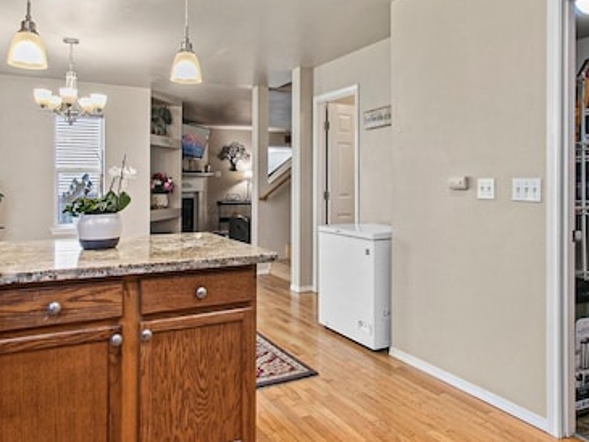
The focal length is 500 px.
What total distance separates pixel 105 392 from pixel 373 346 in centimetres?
222

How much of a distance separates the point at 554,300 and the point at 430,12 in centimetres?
187

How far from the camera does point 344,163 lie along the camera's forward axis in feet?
18.0

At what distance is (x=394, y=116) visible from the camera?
3.43 m

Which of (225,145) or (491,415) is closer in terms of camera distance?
(491,415)

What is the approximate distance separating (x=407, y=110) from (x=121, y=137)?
4182 millimetres

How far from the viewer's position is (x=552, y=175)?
2.37 m

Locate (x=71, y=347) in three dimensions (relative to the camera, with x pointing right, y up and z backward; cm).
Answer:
(-76, -43, -175)

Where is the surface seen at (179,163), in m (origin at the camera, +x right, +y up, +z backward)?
(-1.80, 0.92, -7.86)

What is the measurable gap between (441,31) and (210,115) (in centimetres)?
655

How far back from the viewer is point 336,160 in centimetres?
545

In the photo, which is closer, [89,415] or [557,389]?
[89,415]

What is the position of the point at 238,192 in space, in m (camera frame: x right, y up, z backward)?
(-1.18, 0.61, -10.48)

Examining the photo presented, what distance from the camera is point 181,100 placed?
24.9 ft

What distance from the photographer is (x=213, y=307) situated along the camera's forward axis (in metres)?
1.99

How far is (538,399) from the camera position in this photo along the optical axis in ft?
8.23

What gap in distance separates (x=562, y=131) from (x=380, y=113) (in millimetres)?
2276

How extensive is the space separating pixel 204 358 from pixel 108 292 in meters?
0.45

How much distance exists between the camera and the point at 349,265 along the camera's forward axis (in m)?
3.85

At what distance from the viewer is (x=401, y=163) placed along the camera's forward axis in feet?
11.1

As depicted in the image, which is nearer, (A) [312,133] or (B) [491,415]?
(B) [491,415]

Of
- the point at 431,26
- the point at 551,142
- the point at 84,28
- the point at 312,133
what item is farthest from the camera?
the point at 312,133

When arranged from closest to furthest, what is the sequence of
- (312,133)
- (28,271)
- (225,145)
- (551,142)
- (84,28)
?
1. (28,271)
2. (551,142)
3. (84,28)
4. (312,133)
5. (225,145)
